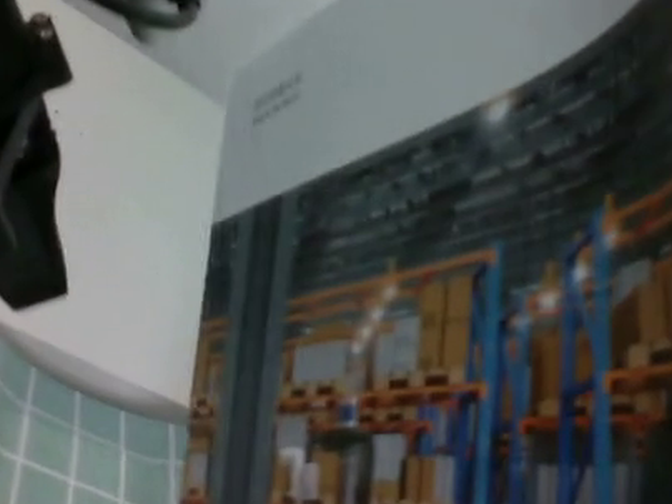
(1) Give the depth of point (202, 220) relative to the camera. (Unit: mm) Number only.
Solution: 1141
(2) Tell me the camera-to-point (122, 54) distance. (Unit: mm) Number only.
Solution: 1342
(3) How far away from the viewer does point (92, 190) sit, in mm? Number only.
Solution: 1016
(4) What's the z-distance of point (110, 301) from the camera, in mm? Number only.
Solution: 896
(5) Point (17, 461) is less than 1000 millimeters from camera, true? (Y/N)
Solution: Y.
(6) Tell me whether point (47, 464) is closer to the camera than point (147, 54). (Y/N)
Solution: Y.
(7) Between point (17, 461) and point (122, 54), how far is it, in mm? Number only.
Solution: 787
